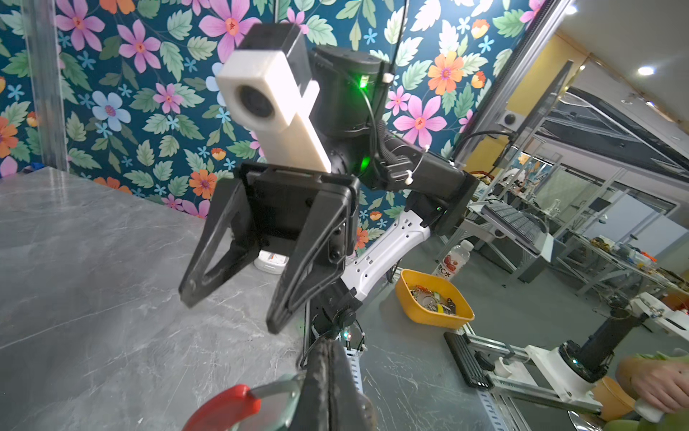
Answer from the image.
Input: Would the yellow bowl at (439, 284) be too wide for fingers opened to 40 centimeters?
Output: No.
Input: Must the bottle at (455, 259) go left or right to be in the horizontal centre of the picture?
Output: Left.
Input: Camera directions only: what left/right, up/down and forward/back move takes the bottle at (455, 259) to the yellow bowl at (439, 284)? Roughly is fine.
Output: 8 centimeters to the left, 8 centimeters down, 3 centimeters back.
